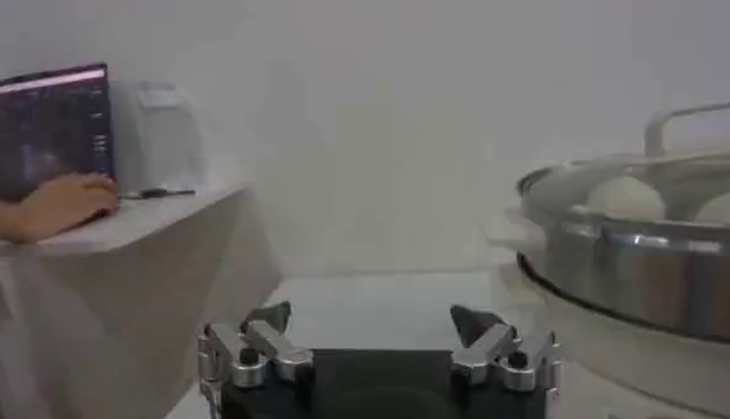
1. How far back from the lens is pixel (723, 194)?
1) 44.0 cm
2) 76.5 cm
1) 44.0 cm
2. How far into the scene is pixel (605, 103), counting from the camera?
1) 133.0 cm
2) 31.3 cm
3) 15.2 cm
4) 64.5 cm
4) 64.5 cm
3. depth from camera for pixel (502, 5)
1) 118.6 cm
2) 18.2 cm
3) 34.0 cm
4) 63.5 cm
4) 63.5 cm
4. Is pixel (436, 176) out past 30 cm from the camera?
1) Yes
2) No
1) Yes
